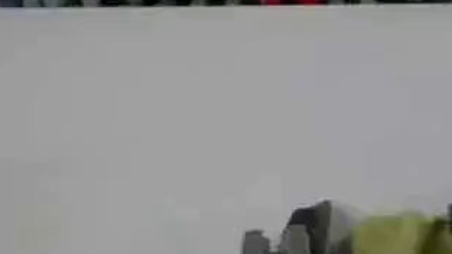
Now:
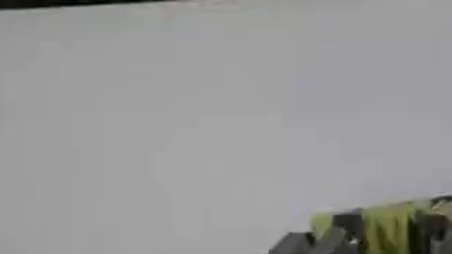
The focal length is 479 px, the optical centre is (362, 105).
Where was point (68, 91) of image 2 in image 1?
[106, 141]
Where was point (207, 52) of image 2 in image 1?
[291, 90]
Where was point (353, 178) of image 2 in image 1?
out of view
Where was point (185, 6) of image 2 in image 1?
[270, 16]
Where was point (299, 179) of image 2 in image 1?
out of view
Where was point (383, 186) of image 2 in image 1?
out of view
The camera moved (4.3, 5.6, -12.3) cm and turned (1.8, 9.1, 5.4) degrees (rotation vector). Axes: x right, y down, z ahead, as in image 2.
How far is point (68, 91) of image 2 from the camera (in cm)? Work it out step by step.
Match in image 1: (106, 141)
Lens distortion: small
With the camera's turn undone = (106, 141) rotated by (-1.8, -9.1, -5.4) degrees = (3, 191)
Shift in y = 191 − 91 = 100 px
Pixels from centre = 191 − 105 = 86 px
Depth = (focal length × move down − pixels from centre × move ahead) / shift = (479 × 5.6 − 86 × (-12.3)) / 100 = (2682.4 − (-1057.8)) / 100 = 3740.2 / 100 = 37.4 cm
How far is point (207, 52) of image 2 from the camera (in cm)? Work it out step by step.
Match in image 1: (291, 90)
Lens distortion: small
With the camera's turn undone = (291, 90) rotated by (-1.8, -9.1, -5.4) degrees = (210, 115)
Shift in y = 115 − 52 = 63 px
Pixels from centre = 115 − 105 = 10 px
Depth = (focal length × move down − pixels from centre × move ahead) / shift = (479 × 5.6 − 10 × (-12.3)) / 63 = (2682.4 − (-123)) / 63 = 2805.4 / 63 = 44.5 cm
